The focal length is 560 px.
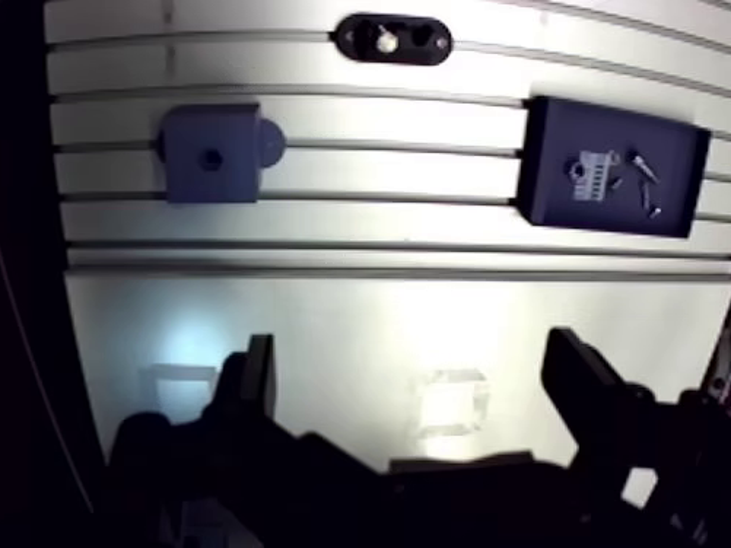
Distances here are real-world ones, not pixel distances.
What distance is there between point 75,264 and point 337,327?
0.282 metres

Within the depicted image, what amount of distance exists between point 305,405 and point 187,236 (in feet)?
0.752

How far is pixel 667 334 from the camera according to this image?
0.628 m

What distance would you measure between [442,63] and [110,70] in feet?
1.000

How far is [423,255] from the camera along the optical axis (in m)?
0.563

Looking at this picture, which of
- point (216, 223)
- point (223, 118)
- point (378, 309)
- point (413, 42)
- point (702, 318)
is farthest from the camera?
point (702, 318)

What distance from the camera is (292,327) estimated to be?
0.568 metres

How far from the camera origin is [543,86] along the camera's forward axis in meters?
0.502

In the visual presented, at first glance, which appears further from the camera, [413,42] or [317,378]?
[317,378]

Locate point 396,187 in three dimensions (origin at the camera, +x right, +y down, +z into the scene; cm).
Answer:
(3.0, -8.2, 53.0)

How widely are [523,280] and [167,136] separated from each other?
1.238 feet

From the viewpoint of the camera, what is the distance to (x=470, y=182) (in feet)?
1.758

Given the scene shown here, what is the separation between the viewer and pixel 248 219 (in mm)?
526

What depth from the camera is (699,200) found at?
1.884 feet

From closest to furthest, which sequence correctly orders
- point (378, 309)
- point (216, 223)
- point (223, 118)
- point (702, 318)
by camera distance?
point (223, 118)
point (216, 223)
point (378, 309)
point (702, 318)

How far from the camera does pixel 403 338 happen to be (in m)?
0.587

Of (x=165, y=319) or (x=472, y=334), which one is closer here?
(x=165, y=319)

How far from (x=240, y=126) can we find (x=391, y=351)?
0.955 feet

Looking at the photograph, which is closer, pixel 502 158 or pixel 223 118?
pixel 223 118

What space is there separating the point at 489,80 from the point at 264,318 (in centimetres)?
32.3

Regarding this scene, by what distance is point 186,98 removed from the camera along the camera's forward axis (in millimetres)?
471

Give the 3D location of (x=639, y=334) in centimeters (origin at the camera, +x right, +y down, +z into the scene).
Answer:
(33.6, 7.2, 62.3)

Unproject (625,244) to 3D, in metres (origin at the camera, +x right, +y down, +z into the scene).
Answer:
(0.294, -0.034, 0.584)
